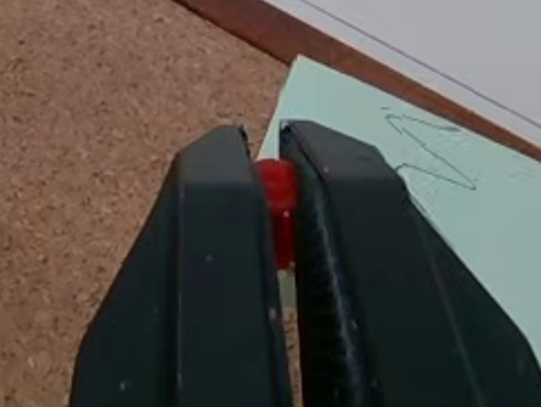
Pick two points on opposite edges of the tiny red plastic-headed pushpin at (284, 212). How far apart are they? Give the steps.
Actual span: about 1.1 cm
Edges: (274, 159), (294, 265)
Span in pixels = sqrt((294 - 274)^2 + (265 - 159)^2) = 108 px
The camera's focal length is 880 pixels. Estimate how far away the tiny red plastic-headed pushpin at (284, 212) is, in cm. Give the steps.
Depth = focal length * actual span / span in pixels = 880 * 1.1 / 108 = 9.0 cm
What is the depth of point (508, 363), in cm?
6.4
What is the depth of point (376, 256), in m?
0.072
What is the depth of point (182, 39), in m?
0.238
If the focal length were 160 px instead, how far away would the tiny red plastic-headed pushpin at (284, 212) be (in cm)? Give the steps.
Depth = focal length * actual span / span in pixels = 160 * 1.1 / 108 = 1.6 cm
